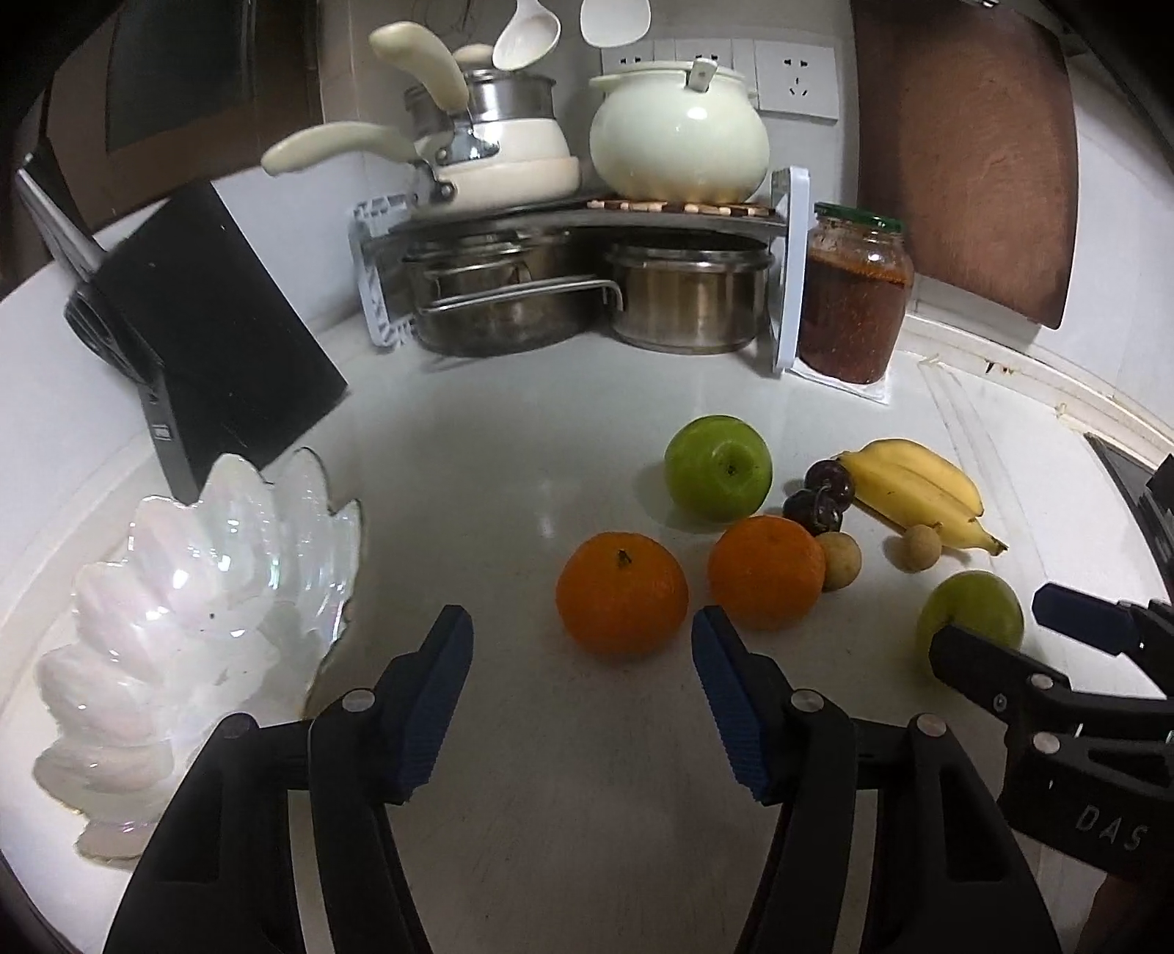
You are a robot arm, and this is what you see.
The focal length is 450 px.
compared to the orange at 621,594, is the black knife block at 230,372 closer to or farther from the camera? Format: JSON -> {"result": "farther"}
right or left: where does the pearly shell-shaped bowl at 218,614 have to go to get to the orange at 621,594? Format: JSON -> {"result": "right"}
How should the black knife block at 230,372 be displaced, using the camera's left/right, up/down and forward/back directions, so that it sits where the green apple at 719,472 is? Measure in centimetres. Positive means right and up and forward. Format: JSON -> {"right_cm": 30.2, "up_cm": -7.6, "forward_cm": -4.9}
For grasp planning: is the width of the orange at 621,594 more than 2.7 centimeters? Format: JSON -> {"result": true}
